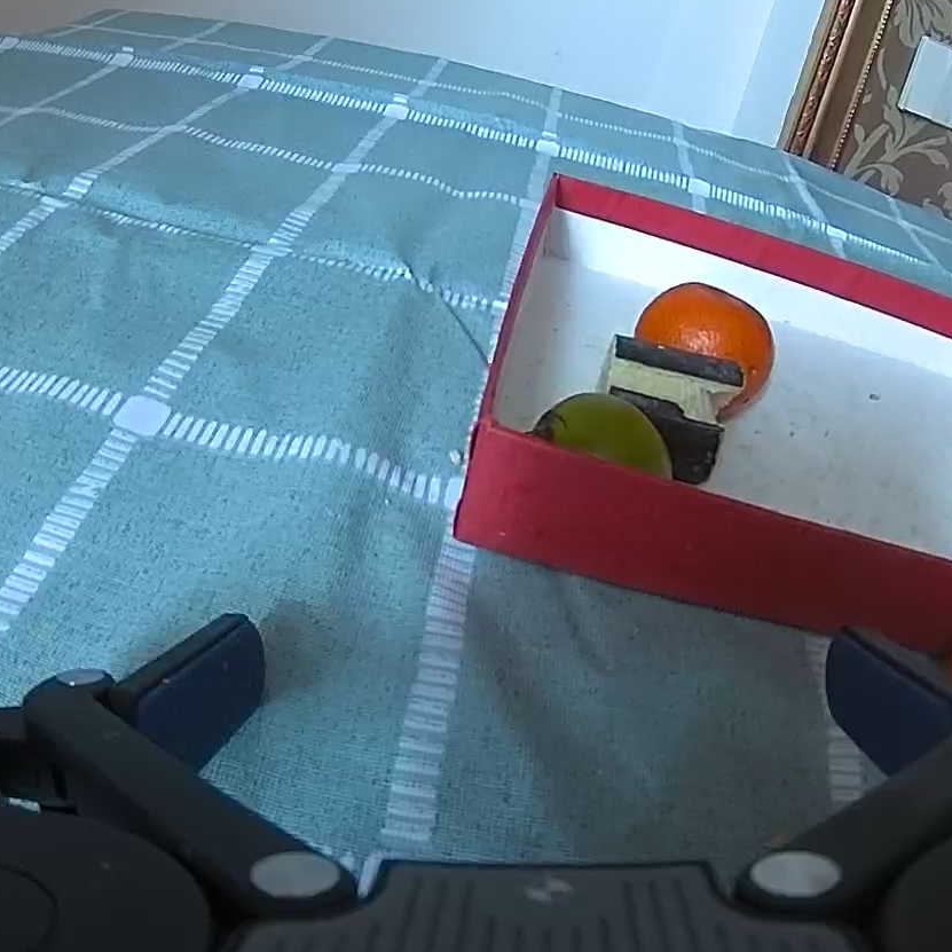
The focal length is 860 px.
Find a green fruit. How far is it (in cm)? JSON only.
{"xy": [598, 424], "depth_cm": 19.4}
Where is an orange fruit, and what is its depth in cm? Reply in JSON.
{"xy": [693, 315], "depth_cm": 24.9}
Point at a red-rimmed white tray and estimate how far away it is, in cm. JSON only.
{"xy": [846, 501], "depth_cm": 25.0}
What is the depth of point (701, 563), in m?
0.19
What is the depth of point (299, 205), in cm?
32.6
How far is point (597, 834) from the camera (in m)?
0.14
